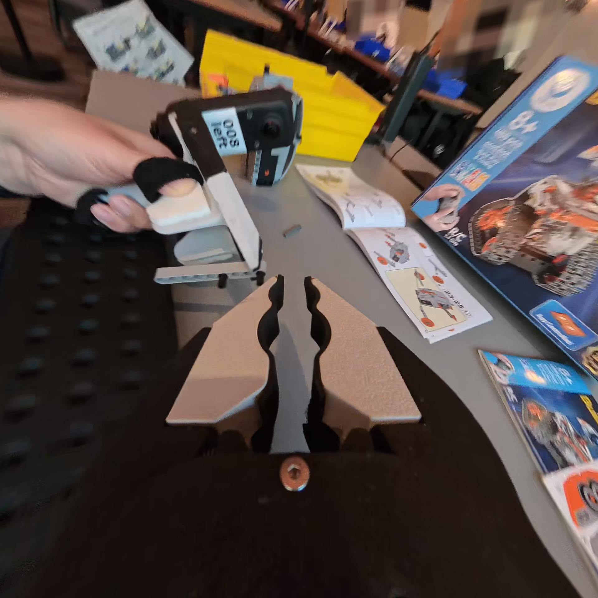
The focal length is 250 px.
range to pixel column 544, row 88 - 12.1 inches.
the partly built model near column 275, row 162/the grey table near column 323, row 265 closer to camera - The grey table.
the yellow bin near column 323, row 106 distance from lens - 16.5 inches.
